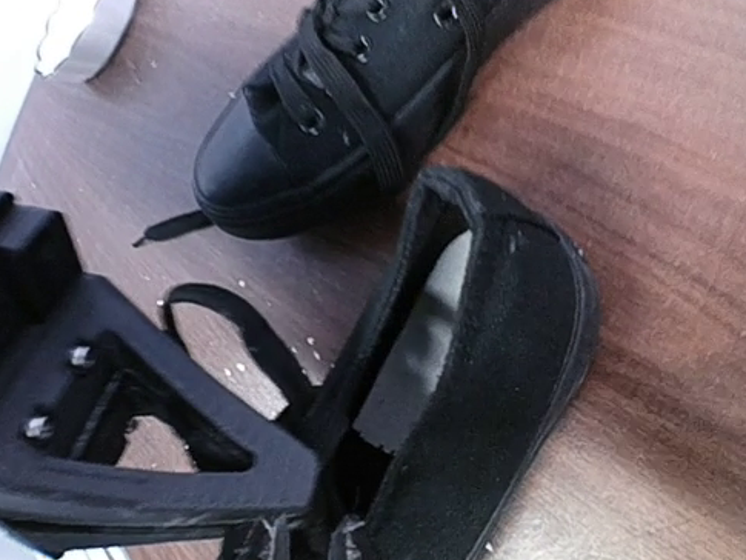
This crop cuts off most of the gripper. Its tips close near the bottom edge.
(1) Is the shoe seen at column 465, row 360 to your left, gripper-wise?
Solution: nope
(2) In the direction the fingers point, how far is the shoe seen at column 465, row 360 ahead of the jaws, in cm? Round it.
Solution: Projected onto the approach axis, the distance from the fingertips to the shoe seen at column 465, row 360 comes to 4 cm.
